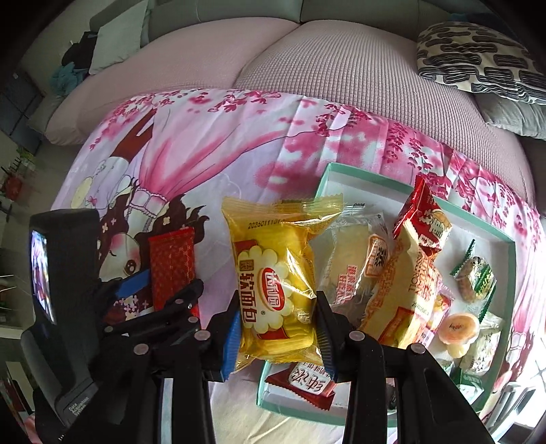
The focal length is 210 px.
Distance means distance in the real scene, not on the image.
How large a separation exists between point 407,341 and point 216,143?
0.286 meters

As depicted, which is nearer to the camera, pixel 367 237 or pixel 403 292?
pixel 403 292

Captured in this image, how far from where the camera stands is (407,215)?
15.0 cm

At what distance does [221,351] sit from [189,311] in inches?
4.03

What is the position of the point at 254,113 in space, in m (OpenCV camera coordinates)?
(-0.031, -0.175, 0.250)

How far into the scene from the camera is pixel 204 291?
198 millimetres

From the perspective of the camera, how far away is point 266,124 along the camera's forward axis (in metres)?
0.243

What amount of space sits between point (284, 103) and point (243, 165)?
124 millimetres

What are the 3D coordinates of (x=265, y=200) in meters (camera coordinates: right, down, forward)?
(-0.012, -0.042, 0.215)

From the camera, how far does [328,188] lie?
0.683ft

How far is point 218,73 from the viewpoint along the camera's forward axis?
0.332m

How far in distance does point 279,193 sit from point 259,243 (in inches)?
5.10

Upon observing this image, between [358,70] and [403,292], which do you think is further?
[358,70]

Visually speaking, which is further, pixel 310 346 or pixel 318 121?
pixel 318 121

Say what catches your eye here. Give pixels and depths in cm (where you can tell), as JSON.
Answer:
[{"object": "teal tray", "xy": [508, 260]}, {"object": "yellow bread pack", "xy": [276, 283], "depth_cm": 9.5}]

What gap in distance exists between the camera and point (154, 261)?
0.647 feet

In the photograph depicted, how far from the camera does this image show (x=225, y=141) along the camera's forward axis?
0.797 feet

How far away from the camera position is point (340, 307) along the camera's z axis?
13.8 cm
